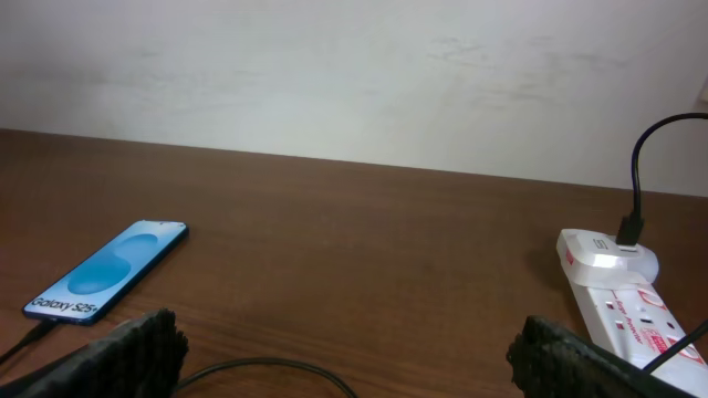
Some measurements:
Depth of the phone from the viewer? Reply in plain English.
The depth of the phone is 0.35m.
How much does the wrist need to advance for the fingertips to be even with the white adapter at (611, 270)? Reply in plain English.
The gripper's remaining advance to be level with the white adapter at (611, 270) is 0.19m.
Please report the left/right offset of the phone from the gripper. Reply in plain English.
In the left-right direction, the phone is displaced from the claw by 0.26m to the left.
In image terms, is the white adapter at (611, 270) left of the end effector?
nope
